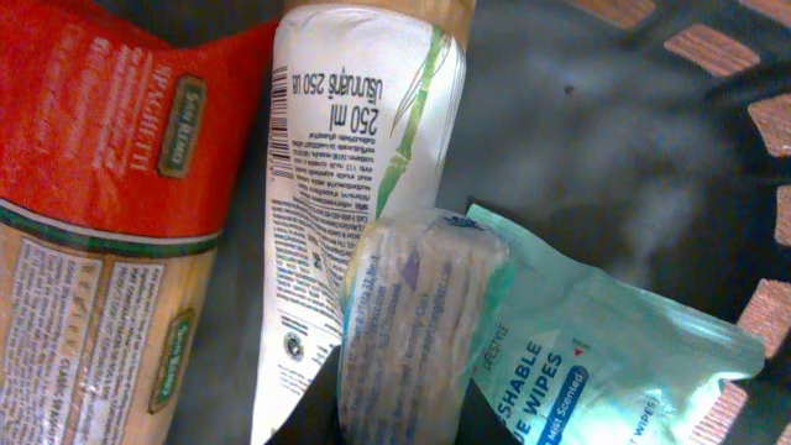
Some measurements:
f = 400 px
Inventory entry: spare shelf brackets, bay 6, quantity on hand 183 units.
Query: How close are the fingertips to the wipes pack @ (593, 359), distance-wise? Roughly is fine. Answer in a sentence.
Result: The gap is 5 centimetres.
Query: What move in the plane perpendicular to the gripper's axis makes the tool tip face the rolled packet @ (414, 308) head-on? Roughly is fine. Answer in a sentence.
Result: Go 0 centimetres to the right and 3 centimetres up.
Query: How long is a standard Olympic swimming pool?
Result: A standard Olympic swimming pool is 50 metres long.
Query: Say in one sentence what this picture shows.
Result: A gripper holds a shiny printed packet above a dark basket of packaged household goods.
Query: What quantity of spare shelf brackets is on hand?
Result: 183 units
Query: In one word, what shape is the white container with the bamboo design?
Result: Cylindrical
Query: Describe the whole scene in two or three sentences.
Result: The view looks down into a dark plastic basket with openings in its side. A red pack of spaghetti lies on the left, a white container with a bamboo design is in the middle, and a teal pack of wipes is on the right. A shiny plastic packet with small print is held in front of them.
